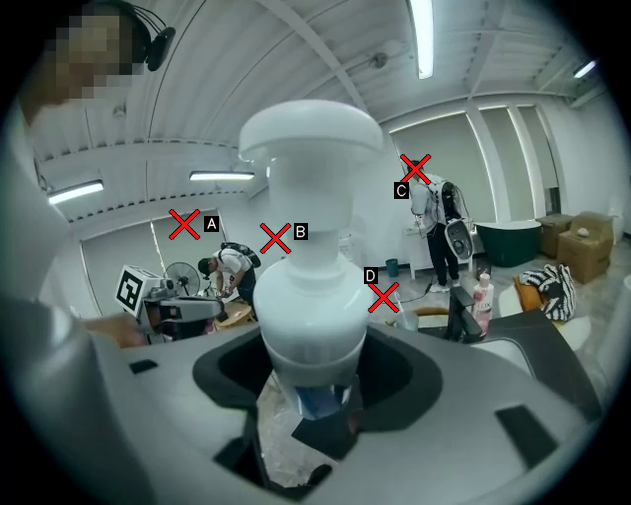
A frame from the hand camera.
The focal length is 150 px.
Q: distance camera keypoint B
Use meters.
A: That's 4.07 m.
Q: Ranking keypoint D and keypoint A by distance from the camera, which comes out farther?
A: Keypoint A, I'd say.
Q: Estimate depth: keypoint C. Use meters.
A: It's roughly 1.41 m from the lens.
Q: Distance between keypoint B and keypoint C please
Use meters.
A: Estimated: 3.55 m.
